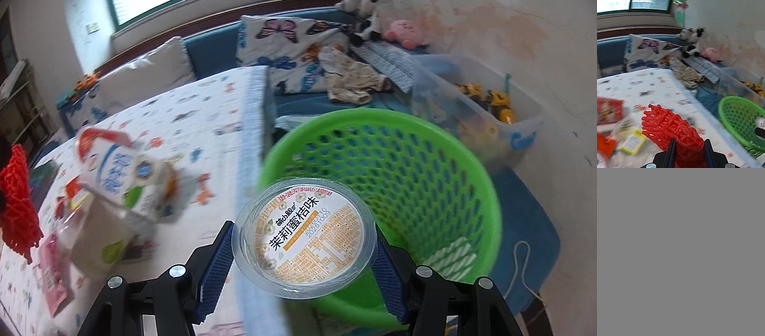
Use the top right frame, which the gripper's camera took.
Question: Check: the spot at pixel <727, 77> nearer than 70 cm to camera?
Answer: No.

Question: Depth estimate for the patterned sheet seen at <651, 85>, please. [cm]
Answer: 51.4 cm.

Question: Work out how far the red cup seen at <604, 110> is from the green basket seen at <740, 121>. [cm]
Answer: 54.2 cm.

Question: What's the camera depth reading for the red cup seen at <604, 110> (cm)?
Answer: 28.0 cm.

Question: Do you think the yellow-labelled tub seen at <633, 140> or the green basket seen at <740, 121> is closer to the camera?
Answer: The yellow-labelled tub.

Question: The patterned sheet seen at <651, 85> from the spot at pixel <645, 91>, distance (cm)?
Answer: 5.5 cm.

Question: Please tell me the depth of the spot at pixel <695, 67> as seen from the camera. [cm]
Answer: 132.2 cm.

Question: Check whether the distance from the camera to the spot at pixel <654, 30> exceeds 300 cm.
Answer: No.

